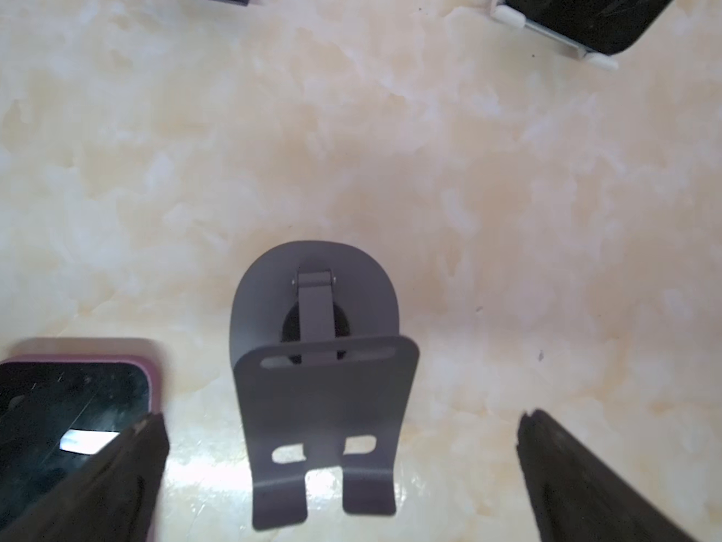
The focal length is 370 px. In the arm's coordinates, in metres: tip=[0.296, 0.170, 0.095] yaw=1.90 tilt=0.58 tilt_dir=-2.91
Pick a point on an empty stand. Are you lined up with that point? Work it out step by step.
Empty stand: at (317, 303)
Where the gripper would land: (329, 393)
Gap right in the picture ≈ -0.003 m
Gap up in the picture ≈ 0.025 m
Picture right, in the arm's axes = (cos(yaw), sin(yaw)) = (cos(1.90), sin(1.90)) = (-0.323, 0.946)
Picture up, in the arm's axes = (-sin(yaw), cos(yaw)) = (-0.946, -0.323)
Move = gap right × picture right + gap up × picture up = -0.003 × (-0.323, 0.946) + 0.025 × (-0.946, -0.323) = (-0.023, -0.011) m
Target = tip + move = (0.296, 0.170) + (-0.023, -0.011) = (0.273, 0.159) m
Length of the move = √((-0.023)² + (-0.011)²) = 0.025 m
Lined up (within 0.02 m)? 0.025 ≥ 0.02, so no
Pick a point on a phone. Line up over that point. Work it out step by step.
Phone: at (57, 418)
Where the gripper would land: (329, 393)
Gap right in the picture ≈ -0.115 m
Gap up in the picture ≈ -0.020 m
Picture right, in the arm's axes = (cos(yaw), sin(yaw)) = (cos(1.90), sin(1.90)) = (-0.323, 0.946)
Picture up, in the arm's axes = (-sin(yaw), cos(yaw)) = (-0.946, -0.323)
Move = gap right × picture right + gap up × picture up = -0.115 × (-0.323, 0.946) + (-0.020) × (-0.946, -0.323) = (0.056, -0.102) m
Target = tip + move = (0.296, 0.170) + (0.056, -0.102) = (0.352, 0.068) m
Length of the move = √(0.056² + (-0.102)²) = 0.116 m
Lined up before the move (within 0.02 m)? 0.116 ≥ 0.02, so no
